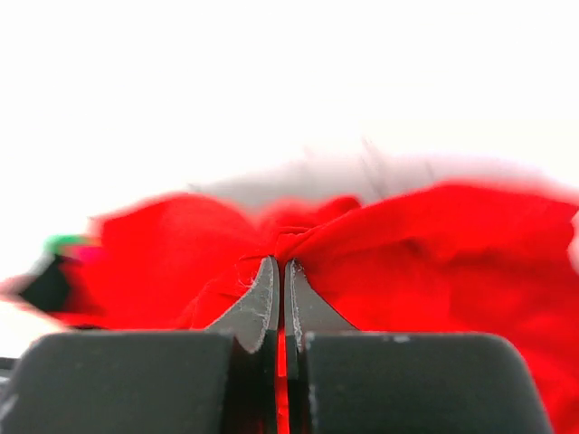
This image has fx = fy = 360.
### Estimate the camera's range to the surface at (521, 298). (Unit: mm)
261 mm

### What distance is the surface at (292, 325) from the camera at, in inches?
3.2 in

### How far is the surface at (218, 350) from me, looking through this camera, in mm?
34 mm

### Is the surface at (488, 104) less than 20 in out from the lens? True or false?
True

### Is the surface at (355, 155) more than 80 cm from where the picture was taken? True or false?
False

